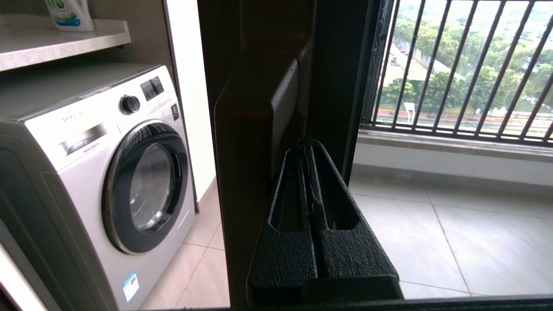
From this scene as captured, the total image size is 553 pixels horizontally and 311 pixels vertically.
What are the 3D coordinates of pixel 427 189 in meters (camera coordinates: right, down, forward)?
(1.032, 0.234, 1.936)

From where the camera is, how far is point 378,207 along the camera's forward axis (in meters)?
1.78

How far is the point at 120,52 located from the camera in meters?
0.92

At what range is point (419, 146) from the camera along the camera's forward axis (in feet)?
6.27

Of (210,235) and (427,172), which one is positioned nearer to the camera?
(210,235)

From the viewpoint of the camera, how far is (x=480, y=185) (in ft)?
6.52

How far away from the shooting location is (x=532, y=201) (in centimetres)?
186.3

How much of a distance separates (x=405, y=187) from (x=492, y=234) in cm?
54.6

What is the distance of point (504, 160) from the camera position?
5.948 ft

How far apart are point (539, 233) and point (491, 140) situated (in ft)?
2.13

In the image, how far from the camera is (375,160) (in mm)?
2032

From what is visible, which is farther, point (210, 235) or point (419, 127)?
point (419, 127)

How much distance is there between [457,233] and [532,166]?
28.47 inches

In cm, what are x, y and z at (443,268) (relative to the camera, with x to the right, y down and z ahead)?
(84.7, 57.6, 143.1)

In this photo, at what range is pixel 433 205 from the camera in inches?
71.43

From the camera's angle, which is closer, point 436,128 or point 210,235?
point 210,235

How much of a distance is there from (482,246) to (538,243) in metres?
0.35
